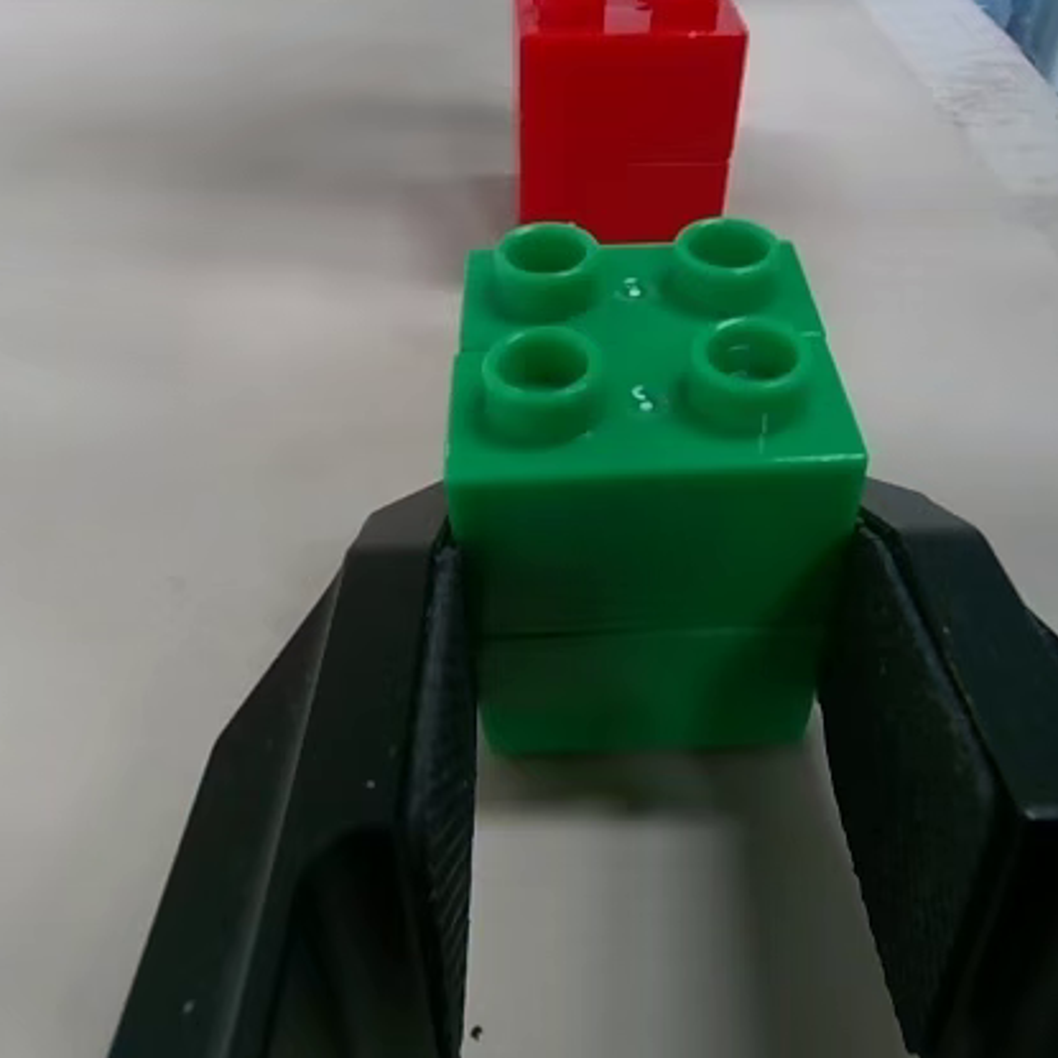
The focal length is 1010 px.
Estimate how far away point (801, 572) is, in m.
0.086
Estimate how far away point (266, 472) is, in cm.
11.9
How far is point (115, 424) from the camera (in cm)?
12.6
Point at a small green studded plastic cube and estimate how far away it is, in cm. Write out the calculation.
Position in the image: (656, 460)
Opposite edges: (448, 431), (856, 423)
Apparent size = sqrt((856 - 448)^2 + (431 - 423)^2) = 408 px
Physical size ≈ 3.3 cm
Distance from the camera = focal length * physical size / apparent size = 1010 * 3.3 / 408 = 8.2 cm
